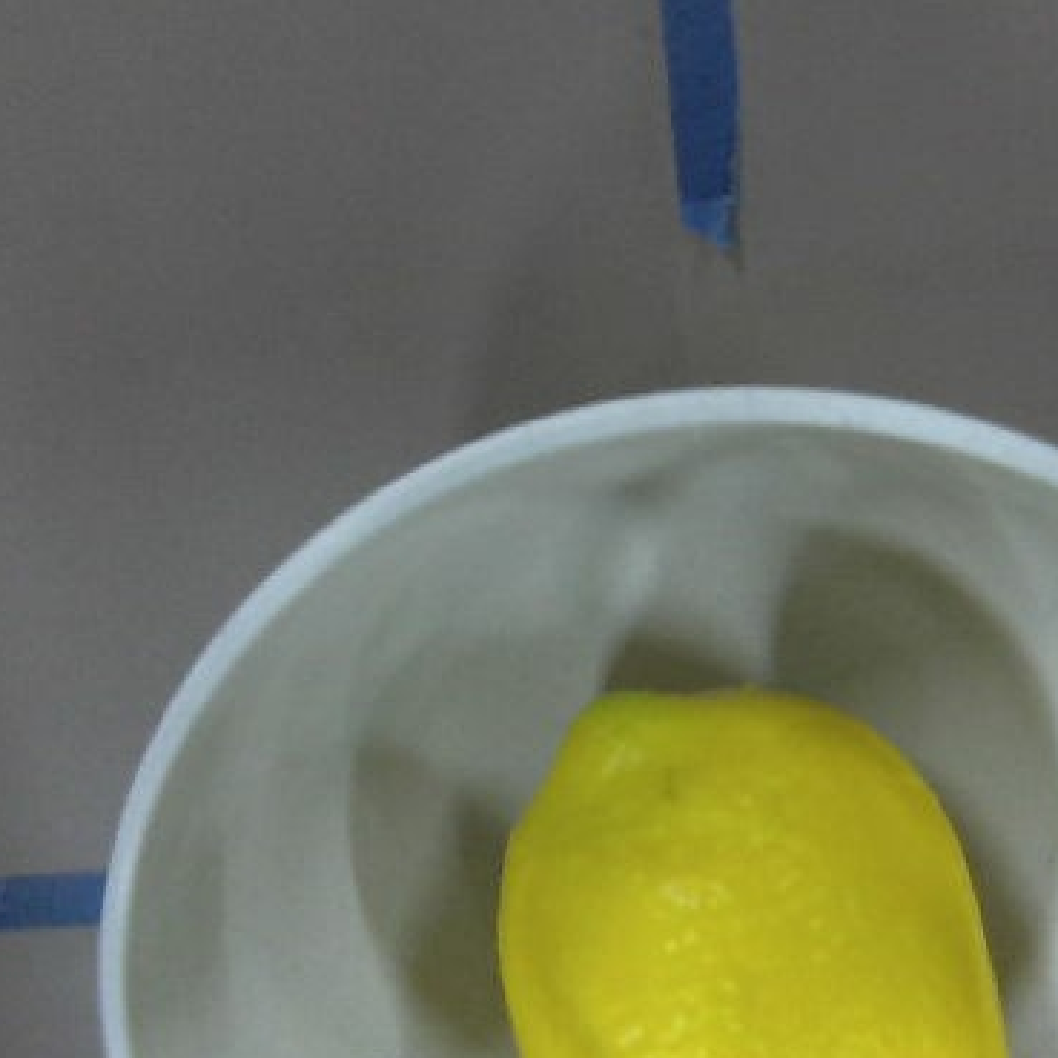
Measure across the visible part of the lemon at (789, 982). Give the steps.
Actual span ≈ 6.3 cm
Opposite edges: (515, 1034), (986, 946)
Span in the image = √((986 − 515)² + (1034 − 946)²) = 479 px
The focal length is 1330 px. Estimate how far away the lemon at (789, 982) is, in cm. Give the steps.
Distance from the camera = focal length × actual span / span in the image = 1330 × 6.3 / 479 = 17.5 cm
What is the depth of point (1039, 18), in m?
0.181
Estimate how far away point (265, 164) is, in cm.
19.6
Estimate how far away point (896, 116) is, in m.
0.186
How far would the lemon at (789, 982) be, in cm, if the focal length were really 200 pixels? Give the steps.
Distance from the camera = focal length × actual span / span in the image = 200 × 6.3 / 479 = 2.6 cm
